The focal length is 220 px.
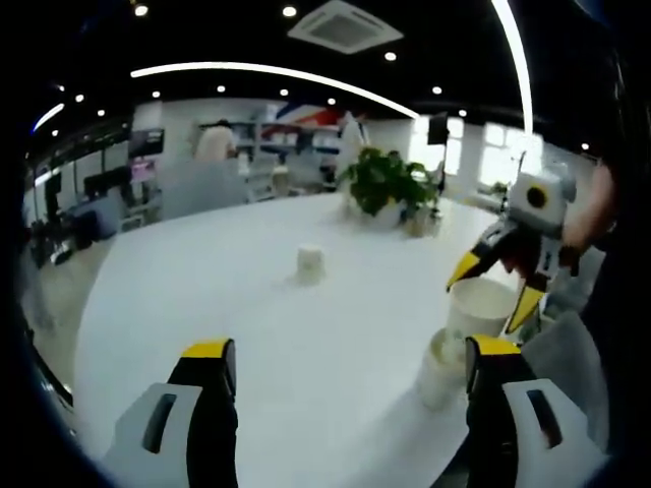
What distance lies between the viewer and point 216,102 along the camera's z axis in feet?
11.004

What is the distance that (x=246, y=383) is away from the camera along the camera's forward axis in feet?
0.744

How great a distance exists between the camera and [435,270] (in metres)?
0.558

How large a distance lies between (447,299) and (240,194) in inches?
41.28

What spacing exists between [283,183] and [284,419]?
2.672m

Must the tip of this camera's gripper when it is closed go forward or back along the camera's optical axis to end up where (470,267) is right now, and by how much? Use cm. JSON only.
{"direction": "forward", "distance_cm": 6.8}

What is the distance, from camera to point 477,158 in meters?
4.167

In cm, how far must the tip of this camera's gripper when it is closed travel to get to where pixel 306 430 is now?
17.5

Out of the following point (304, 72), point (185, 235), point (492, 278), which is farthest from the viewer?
point (304, 72)

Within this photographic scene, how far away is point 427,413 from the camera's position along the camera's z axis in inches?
8.06

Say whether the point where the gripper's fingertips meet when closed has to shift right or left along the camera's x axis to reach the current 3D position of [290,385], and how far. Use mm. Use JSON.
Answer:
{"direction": "left", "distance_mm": 70}

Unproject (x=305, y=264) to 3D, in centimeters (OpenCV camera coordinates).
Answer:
(-8.0, 3.4, 43.8)

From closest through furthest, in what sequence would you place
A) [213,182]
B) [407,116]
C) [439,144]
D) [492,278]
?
1. [492,278]
2. [213,182]
3. [439,144]
4. [407,116]

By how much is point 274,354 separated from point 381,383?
0.162 m

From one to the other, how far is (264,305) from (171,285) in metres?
0.254

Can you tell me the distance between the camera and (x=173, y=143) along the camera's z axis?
10.276 feet

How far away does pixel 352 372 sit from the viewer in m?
0.269

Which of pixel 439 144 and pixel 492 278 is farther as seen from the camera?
pixel 439 144

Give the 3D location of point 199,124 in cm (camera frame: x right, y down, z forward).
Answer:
(-317.1, -270.2, 335.2)

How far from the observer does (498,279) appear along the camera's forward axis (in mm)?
531

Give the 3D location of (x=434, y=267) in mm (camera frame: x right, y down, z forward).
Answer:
(254, 56, 576)

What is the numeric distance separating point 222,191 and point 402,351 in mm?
1064

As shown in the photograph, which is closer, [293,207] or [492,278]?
[492,278]

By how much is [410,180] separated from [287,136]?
5017mm

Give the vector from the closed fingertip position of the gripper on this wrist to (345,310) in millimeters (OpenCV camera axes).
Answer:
(3, 66, 269)

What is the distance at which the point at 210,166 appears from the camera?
88.4 centimetres

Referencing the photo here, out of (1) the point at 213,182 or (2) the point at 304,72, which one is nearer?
(1) the point at 213,182
